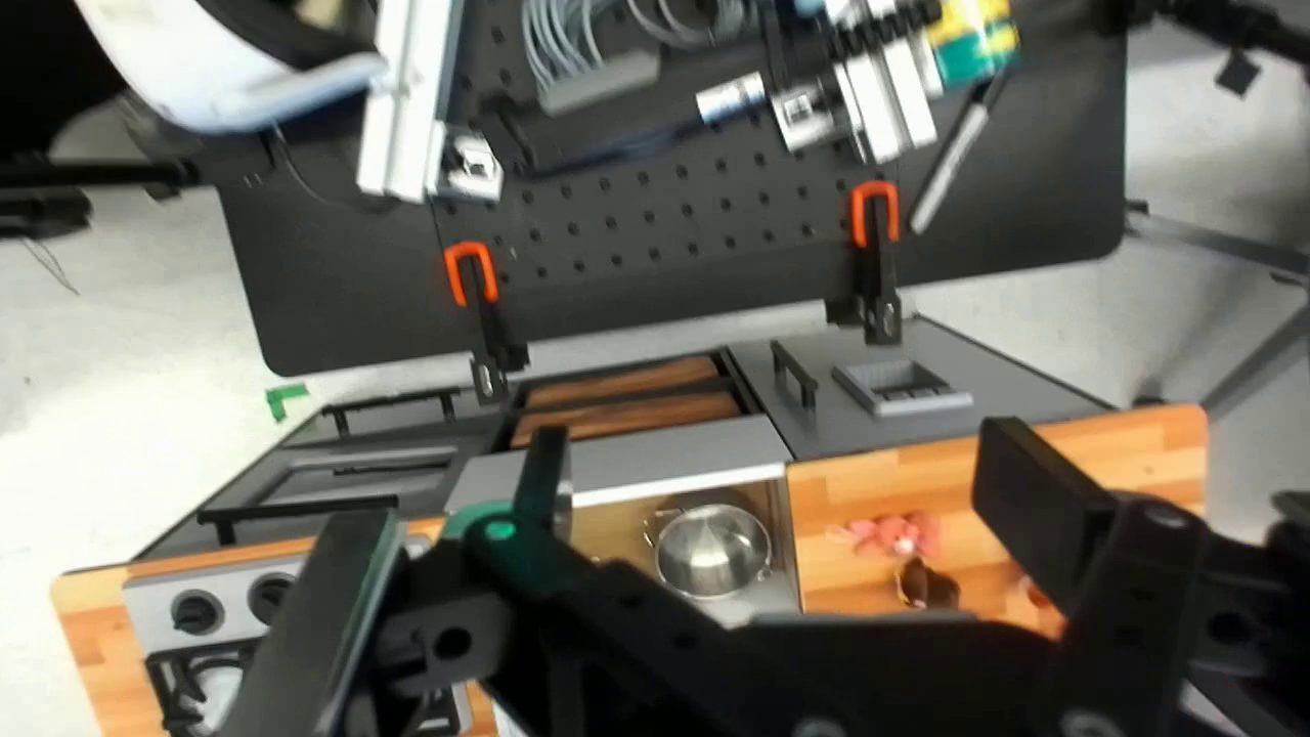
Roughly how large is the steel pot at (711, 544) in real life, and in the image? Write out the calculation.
Actual size ~ 12.2 cm
Edges: (656, 557), (770, 543)
Apparent size = sqrt((770 - 656)**2 + (557 - 543)**2) = 115 px
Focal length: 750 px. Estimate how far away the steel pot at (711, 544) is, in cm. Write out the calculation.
Distance from the camera = focal length * actual size / apparent size = 750 * 12.2 / 115 = 79.6 cm
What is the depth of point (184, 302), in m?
1.24
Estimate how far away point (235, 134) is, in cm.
49.9
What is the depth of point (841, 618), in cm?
9.8
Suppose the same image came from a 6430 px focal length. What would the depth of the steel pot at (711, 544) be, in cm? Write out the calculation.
Distance from the camera = focal length * actual size / apparent size = 6430 * 12.2 / 115 = 682.1 cm
